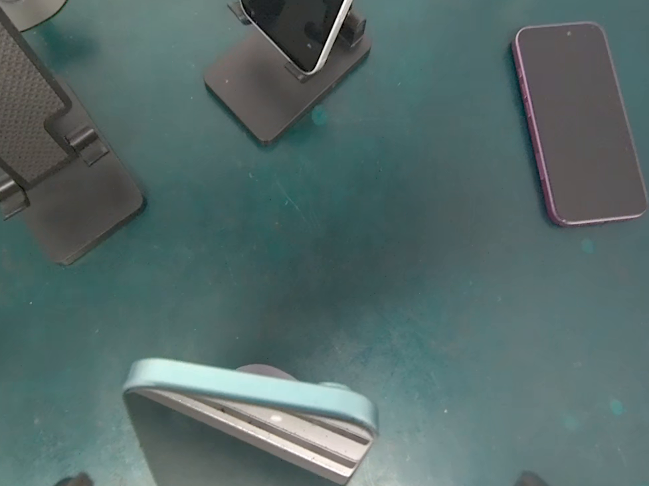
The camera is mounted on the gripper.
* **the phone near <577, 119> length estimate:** 14.9 cm
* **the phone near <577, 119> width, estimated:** 7.5 cm
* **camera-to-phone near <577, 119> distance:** 32.9 cm
